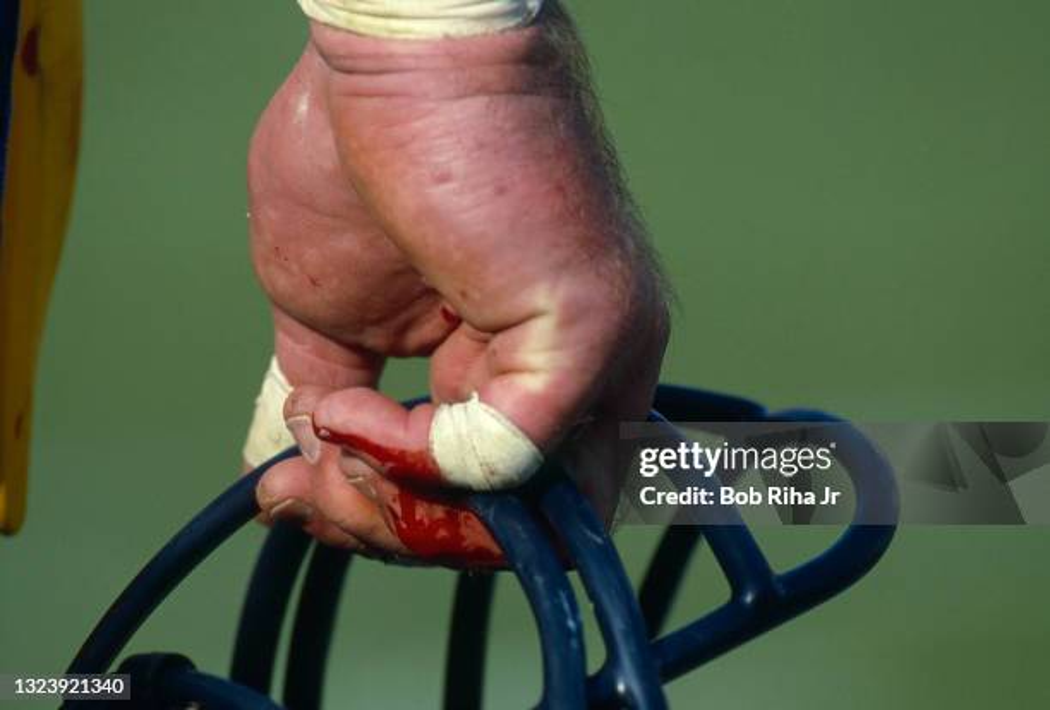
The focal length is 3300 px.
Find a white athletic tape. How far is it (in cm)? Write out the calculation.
Location: (481, 446)
Endpoints: (431, 424), (534, 472)
Size in pixels = sqrt((534 - 431)^2 + (472 - 424)^2) = 114 px
Actual size ≈ 3.1 cm
Depth = focal length * actual size / size in pixels = 3300 * 3.1 / 114 = 89.7 cm
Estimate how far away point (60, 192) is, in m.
0.975
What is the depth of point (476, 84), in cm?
88.0
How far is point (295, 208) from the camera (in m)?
0.948
